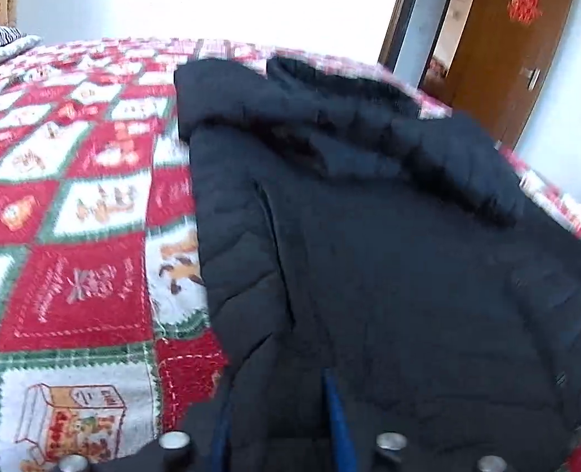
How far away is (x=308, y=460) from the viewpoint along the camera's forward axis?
0.302 feet

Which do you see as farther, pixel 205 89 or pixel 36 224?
pixel 205 89

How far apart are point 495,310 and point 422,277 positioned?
0.182 feet

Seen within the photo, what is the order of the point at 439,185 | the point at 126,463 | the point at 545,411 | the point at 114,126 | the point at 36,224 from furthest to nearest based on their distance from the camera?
the point at 114,126
the point at 439,185
the point at 36,224
the point at 545,411
the point at 126,463

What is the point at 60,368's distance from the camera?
12.0 centimetres

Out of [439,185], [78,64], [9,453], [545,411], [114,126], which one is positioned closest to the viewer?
[9,453]

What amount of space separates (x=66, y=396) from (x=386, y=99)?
45.8cm

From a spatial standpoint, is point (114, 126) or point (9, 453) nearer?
point (9, 453)

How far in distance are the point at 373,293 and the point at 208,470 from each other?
124 millimetres

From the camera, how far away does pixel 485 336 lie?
0.536ft

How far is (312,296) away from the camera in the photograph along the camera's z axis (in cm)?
15.7

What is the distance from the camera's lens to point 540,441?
114 millimetres

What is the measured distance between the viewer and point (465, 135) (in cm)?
28.9

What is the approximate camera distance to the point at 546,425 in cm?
12.1

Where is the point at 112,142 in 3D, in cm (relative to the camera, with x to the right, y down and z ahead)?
(-17.0, -9.7, 29.1)

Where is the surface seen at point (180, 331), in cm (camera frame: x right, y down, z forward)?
(-5.2, 4.4, 14.9)

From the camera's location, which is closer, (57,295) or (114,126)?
(57,295)

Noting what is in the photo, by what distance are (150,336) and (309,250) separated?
93mm

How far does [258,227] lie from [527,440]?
0.593 feet

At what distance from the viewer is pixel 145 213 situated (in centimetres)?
21.3

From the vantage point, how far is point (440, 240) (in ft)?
0.730

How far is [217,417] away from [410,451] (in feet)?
0.175

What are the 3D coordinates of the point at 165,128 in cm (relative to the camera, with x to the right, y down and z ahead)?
(-12.9, -11.7, 33.0)
